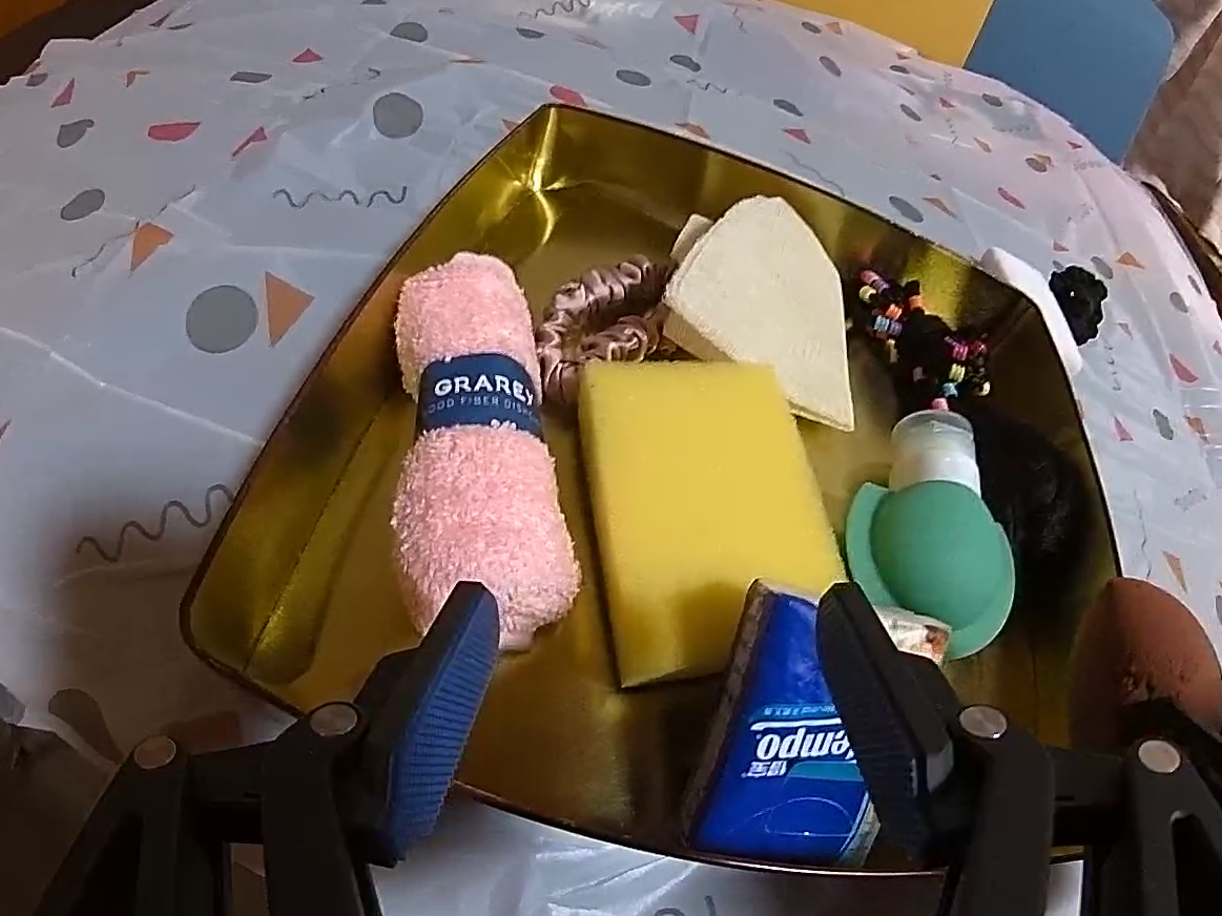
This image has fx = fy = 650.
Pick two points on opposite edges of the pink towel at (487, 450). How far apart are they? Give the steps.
Actual size ≈ 4.0 cm
Edges: (402, 467), (541, 440)
Size in the image = √((541 − 402)² + (467 − 440)²) = 142 px
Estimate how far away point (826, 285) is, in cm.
28.6
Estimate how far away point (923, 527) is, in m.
0.202
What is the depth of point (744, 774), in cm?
13.5
